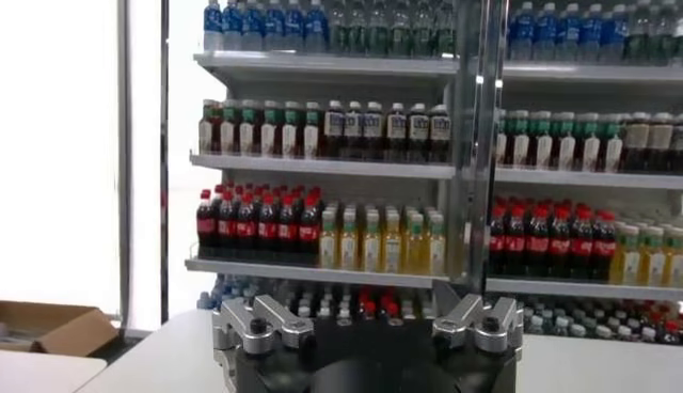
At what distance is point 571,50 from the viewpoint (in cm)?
115.0

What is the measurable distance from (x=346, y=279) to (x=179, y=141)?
1.23m

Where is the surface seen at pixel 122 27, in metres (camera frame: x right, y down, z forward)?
(-1.128, -0.898, 1.792)

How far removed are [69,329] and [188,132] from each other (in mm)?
1098

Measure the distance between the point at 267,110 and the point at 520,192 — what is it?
103.0 centimetres

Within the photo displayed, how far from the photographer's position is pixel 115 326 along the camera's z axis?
1.97 m

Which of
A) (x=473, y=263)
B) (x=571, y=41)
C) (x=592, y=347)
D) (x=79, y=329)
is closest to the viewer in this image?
(x=592, y=347)

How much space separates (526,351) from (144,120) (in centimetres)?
198.5

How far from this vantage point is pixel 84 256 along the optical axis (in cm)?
197.8

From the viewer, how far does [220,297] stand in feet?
4.33

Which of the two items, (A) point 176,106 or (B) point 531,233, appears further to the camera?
(A) point 176,106

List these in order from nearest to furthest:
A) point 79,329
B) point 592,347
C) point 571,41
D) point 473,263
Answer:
point 592,347, point 473,263, point 571,41, point 79,329

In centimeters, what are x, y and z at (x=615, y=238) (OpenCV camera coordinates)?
(91.5, 12.1, 116.5)

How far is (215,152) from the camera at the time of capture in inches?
47.89

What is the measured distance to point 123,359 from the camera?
486mm

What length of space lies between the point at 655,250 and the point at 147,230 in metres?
2.22

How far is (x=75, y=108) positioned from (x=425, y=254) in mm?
1989

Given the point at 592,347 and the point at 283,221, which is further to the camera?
the point at 283,221

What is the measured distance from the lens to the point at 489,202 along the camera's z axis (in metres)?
1.01

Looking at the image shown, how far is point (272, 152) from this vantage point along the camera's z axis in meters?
1.20

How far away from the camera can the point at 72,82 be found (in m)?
1.88

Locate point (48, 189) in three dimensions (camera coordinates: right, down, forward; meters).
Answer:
(-1.639, -0.071, 1.951)

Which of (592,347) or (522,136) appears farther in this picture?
(522,136)
